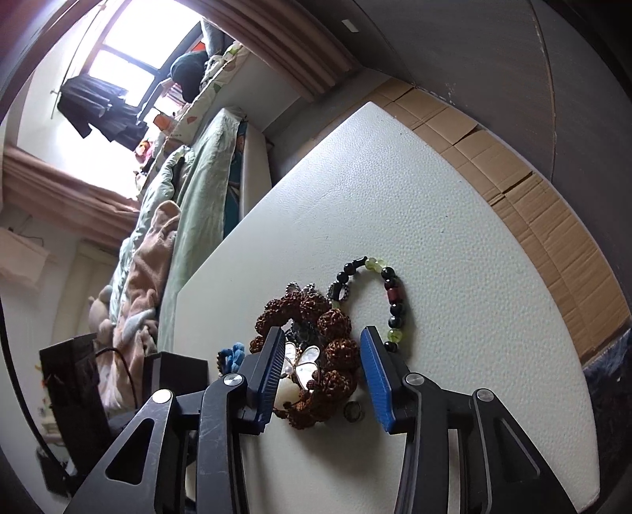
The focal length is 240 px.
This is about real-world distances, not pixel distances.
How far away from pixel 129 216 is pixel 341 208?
220.0 cm

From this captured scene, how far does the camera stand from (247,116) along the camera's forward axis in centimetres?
137.5

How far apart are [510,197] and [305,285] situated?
59.4 centimetres

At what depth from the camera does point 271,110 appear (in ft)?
4.56

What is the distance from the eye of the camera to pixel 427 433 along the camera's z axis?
5.1 cm

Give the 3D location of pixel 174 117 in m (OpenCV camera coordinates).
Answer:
(-1.082, -1.150, 1.301)

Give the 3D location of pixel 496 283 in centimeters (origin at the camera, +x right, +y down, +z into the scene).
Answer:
(8.4, 0.5, 9.3)

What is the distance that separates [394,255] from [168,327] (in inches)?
17.42

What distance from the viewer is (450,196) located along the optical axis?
0.404 feet

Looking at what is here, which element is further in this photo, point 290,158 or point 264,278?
point 290,158

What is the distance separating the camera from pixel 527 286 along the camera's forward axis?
8.1 centimetres

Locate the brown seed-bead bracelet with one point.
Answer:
(336, 348)

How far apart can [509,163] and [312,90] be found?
124.4 centimetres

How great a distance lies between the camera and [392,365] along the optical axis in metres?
0.08

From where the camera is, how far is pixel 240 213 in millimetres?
753

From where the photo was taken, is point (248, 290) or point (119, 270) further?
point (119, 270)

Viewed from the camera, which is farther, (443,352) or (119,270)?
(119,270)

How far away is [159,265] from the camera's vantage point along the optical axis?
20.01 inches
